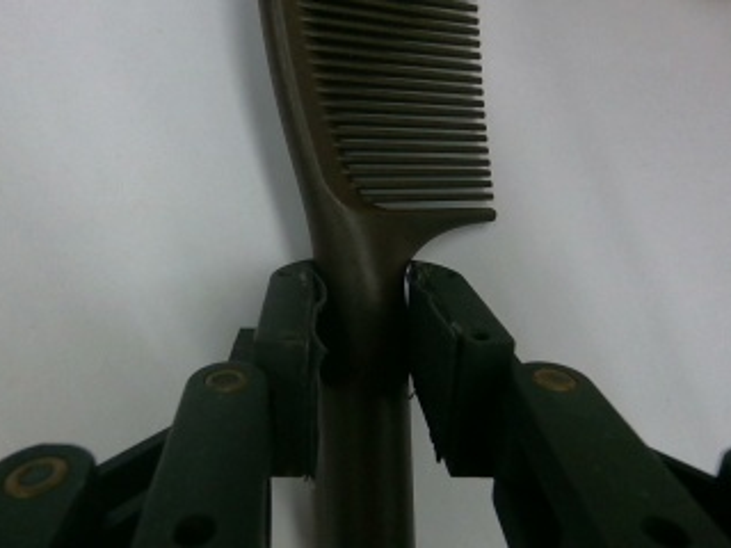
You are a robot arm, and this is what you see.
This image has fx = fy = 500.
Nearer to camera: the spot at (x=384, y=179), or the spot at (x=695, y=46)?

The spot at (x=384, y=179).

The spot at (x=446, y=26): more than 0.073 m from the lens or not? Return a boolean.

True

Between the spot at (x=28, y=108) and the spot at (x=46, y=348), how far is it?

0.048 m.

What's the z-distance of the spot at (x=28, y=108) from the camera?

0.091 m.

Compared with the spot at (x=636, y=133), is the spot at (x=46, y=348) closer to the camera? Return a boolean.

True

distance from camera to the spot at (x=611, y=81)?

0.127 m.

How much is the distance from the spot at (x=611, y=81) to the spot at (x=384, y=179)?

0.073 m.

